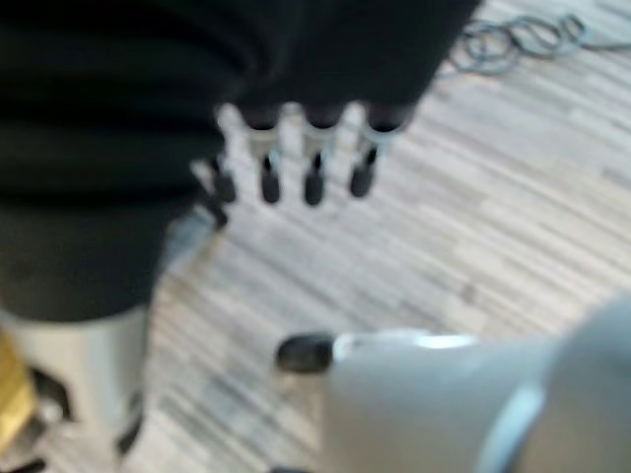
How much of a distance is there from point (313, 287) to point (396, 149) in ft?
1.251

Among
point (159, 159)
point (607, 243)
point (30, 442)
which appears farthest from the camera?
point (607, 243)

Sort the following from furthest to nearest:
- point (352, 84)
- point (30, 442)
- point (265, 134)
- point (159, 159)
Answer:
point (30, 442), point (265, 134), point (352, 84), point (159, 159)

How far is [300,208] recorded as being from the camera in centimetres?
68.1

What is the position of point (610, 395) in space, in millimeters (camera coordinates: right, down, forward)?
(83, 38, 82)

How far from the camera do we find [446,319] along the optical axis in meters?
0.588

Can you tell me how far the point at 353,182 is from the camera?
154 millimetres

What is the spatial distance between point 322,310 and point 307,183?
46.8 cm

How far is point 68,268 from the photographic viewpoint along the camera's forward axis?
0.245ft

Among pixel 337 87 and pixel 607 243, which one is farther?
pixel 607 243

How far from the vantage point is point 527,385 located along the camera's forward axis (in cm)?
10.1

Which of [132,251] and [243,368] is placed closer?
[132,251]

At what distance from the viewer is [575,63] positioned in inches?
31.15

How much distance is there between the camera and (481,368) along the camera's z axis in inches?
4.78

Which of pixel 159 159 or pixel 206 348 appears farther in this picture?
pixel 206 348

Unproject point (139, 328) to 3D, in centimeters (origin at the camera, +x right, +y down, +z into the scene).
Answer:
(-5.3, 2.5, 10.2)

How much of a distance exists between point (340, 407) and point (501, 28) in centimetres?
109.7

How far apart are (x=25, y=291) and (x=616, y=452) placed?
0.153 metres

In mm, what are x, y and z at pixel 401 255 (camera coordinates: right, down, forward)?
(205, 8, 634)

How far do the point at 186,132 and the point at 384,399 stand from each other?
0.461 feet

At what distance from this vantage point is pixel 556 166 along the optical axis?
2.281 feet

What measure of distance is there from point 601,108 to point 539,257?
45.1 cm

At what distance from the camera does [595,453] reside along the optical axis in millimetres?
79
